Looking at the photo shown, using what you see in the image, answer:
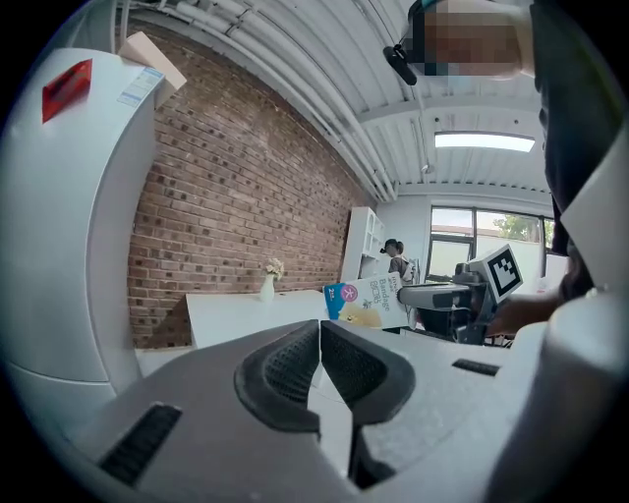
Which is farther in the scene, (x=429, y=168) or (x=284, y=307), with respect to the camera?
(x=429, y=168)

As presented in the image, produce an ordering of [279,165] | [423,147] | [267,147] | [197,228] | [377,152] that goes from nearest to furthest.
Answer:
[197,228]
[267,147]
[279,165]
[423,147]
[377,152]

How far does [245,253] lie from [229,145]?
0.787 meters

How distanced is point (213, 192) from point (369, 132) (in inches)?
82.75

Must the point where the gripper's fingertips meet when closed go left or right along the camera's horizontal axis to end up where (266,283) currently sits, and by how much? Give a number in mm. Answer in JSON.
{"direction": "left", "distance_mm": 368}

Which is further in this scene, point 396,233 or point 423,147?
point 396,233

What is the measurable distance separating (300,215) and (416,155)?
7.315 ft

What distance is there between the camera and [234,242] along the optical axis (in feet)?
3.152

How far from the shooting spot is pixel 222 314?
2.160ft

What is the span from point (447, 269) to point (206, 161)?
3.974 m

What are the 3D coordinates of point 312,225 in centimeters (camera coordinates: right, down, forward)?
(-6.6, -26.2, 157.6)

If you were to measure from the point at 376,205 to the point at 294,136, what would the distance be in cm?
250.3

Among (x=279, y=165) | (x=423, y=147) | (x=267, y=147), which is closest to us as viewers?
(x=267, y=147)

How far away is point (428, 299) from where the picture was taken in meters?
0.174

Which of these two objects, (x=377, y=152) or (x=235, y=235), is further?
(x=377, y=152)

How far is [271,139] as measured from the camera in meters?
1.055

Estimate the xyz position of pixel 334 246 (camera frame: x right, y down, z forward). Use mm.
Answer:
(219, -50, 1963)

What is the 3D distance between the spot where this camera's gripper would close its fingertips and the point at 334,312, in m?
0.152

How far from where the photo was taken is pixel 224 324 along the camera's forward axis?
0.581 m

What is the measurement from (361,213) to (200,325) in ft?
6.788

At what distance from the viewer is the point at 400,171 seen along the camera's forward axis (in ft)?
8.086

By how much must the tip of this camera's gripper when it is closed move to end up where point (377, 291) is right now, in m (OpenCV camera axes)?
(0.089, 0.014, 0.117)

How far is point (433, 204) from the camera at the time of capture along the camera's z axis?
8.833 feet

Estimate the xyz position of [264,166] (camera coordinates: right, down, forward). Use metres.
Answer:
(-0.425, -0.666, 1.058)

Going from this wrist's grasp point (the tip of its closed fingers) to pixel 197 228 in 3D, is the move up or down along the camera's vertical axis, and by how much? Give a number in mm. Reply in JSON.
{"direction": "up", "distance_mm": 185}

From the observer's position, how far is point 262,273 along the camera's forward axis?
1.168 metres

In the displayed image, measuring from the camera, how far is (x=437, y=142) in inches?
45.73
